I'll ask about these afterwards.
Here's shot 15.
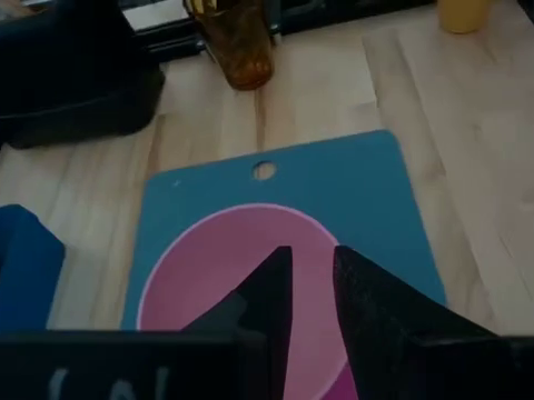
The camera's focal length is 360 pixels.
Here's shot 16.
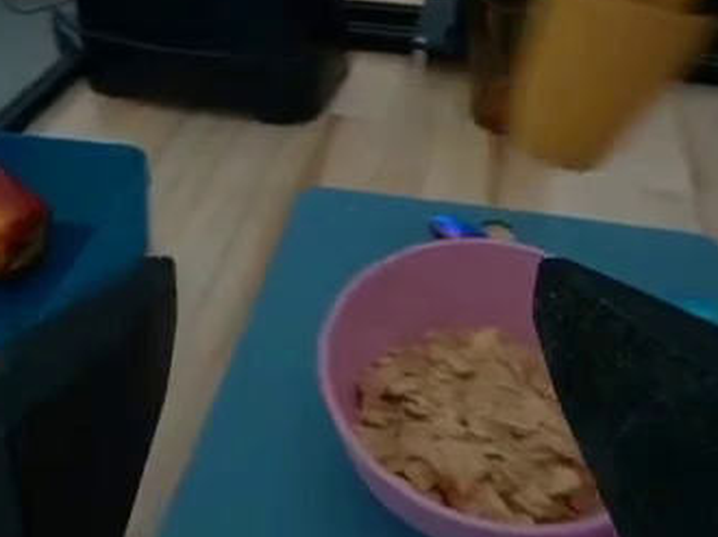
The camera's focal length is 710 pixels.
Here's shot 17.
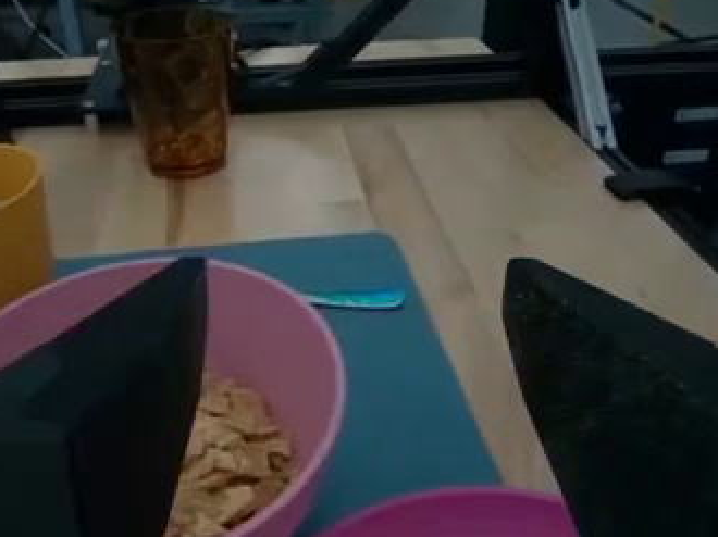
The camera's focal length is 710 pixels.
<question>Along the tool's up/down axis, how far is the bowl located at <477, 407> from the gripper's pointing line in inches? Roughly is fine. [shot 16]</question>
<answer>down by 6 inches</answer>
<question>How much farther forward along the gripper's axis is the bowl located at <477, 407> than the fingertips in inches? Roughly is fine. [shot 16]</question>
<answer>about 7 inches</answer>
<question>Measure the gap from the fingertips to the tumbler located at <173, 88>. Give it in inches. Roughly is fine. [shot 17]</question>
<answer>about 17 inches</answer>
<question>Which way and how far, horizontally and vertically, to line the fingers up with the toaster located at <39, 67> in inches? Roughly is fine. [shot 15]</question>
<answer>left by 11 inches, then up by 2 inches</answer>
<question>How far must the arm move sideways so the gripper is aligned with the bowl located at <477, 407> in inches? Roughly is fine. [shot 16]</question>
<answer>right by 3 inches</answer>
